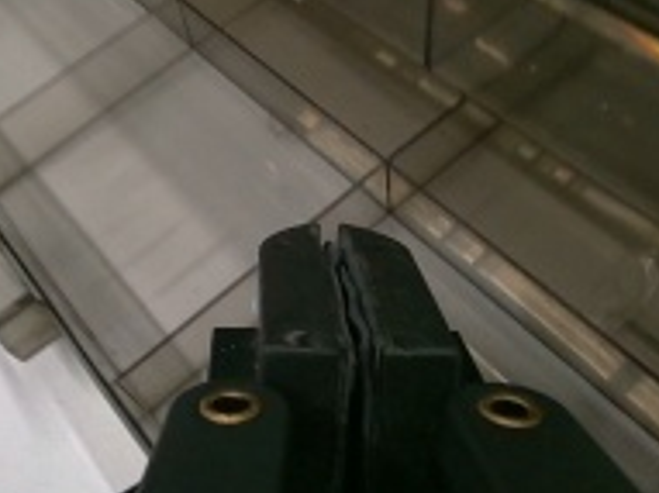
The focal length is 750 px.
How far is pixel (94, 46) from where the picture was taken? 19.7 cm.
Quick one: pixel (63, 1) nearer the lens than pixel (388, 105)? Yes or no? No.
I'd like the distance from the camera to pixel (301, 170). 16.8 cm.
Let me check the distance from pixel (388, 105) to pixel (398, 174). 2.0 cm.
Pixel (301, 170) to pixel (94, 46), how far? 7.4 cm.
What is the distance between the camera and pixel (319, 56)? 18.3 cm.
